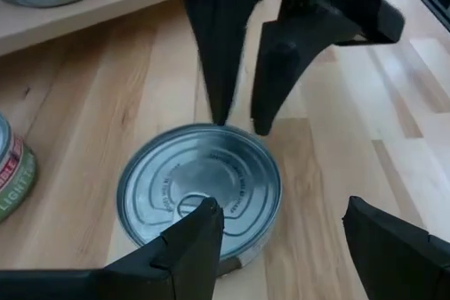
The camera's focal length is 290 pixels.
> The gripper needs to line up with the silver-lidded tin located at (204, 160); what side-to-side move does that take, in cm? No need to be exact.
left 4 cm
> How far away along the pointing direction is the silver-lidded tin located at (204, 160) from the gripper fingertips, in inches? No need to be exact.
around 2 in
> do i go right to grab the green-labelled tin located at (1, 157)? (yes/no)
no
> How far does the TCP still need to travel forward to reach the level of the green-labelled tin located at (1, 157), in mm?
around 56 mm
